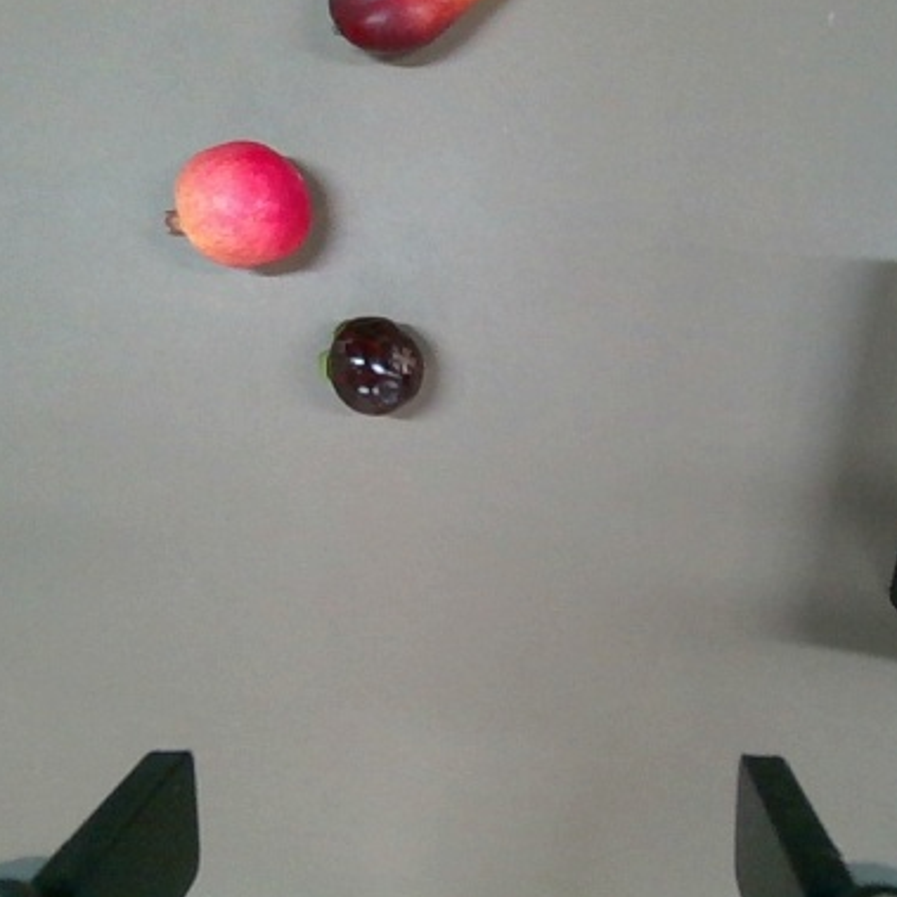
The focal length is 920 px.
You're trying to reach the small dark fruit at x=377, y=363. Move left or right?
left

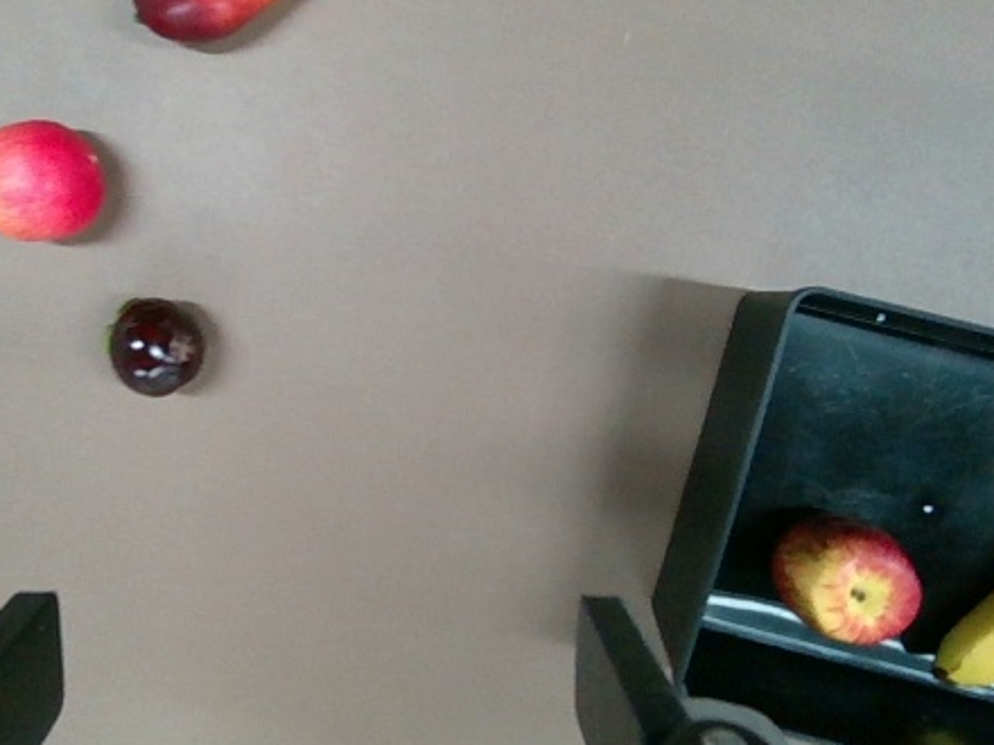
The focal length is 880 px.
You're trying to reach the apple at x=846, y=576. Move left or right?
right

